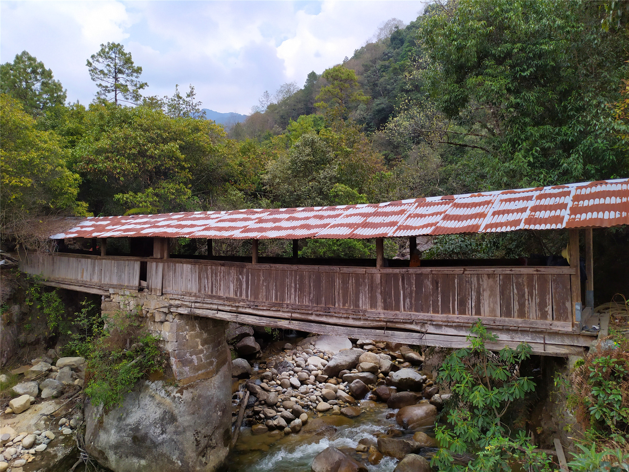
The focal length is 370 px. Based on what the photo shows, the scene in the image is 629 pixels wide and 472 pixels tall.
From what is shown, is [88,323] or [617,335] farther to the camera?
[88,323]

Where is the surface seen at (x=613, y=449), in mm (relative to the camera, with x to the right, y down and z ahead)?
(3767, 2693, 4629)

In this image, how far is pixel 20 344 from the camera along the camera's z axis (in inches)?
516

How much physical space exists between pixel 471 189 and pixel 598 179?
4670mm

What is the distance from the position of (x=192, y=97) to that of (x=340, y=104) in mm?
15187

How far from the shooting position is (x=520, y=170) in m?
9.93

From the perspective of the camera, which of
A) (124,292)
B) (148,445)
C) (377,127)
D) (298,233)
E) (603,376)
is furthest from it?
(377,127)

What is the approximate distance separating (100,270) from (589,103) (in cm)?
1477

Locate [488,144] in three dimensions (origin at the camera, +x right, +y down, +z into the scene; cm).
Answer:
(563, -295, 1190)

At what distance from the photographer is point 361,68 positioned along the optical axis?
139 ft

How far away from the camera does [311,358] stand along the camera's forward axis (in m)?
15.3

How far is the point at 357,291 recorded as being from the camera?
7.52m

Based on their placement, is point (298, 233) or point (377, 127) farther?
point (377, 127)

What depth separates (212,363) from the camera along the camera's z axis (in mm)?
10367

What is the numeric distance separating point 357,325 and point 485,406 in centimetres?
262

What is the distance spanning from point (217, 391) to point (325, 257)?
626 centimetres

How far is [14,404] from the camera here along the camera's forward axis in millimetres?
10352

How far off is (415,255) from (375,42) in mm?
45395

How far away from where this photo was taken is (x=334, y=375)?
14219mm

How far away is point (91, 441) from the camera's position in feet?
31.6

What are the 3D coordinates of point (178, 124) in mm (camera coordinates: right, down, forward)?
(-6689, -5498, 18062)

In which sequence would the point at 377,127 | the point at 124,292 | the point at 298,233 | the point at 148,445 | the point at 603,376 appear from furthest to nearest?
the point at 377,127 > the point at 124,292 > the point at 148,445 > the point at 298,233 > the point at 603,376

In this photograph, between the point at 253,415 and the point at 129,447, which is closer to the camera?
the point at 129,447
